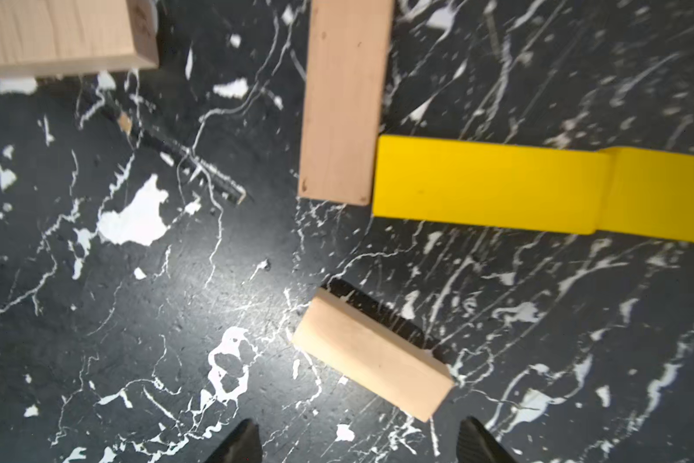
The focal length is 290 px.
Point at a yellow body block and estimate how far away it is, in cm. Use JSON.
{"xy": [440, 181], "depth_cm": 11.6}
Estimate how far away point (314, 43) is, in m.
0.109
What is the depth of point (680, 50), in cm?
11.6
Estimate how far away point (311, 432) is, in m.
0.162
